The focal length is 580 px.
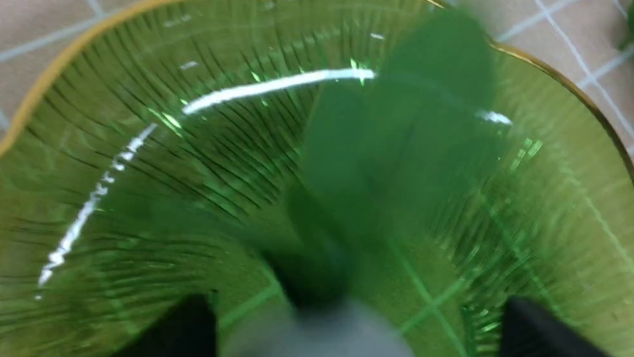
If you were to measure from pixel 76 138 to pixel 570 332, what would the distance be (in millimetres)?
148

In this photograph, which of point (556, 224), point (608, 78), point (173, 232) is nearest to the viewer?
point (173, 232)

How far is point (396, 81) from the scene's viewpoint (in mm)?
223

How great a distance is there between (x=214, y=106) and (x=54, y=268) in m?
0.071

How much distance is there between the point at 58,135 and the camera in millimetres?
177

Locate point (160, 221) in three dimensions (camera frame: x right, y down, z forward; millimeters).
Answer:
(-51, 14, 191)

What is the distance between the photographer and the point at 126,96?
0.188m

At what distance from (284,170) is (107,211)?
6.1cm

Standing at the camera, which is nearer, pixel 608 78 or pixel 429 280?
pixel 429 280

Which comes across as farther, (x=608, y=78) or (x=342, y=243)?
(x=608, y=78)

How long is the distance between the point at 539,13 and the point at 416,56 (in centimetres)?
12.0

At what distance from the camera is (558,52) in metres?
0.298

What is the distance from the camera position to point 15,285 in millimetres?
164

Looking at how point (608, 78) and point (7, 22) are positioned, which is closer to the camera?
point (7, 22)

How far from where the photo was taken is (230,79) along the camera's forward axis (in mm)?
201

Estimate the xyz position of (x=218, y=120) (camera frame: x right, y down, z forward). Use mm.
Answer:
(-34, -20, 202)

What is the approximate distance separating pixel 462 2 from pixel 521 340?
0.722ft

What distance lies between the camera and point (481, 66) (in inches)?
8.98

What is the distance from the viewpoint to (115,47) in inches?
7.29

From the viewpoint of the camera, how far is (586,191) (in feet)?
0.756

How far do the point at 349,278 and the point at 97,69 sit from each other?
0.109 meters

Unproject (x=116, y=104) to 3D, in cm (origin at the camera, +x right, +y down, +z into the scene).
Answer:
(-6.3, -2.3, 18.6)

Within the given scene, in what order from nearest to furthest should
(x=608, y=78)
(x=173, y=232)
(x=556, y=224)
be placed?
(x=173, y=232)
(x=556, y=224)
(x=608, y=78)
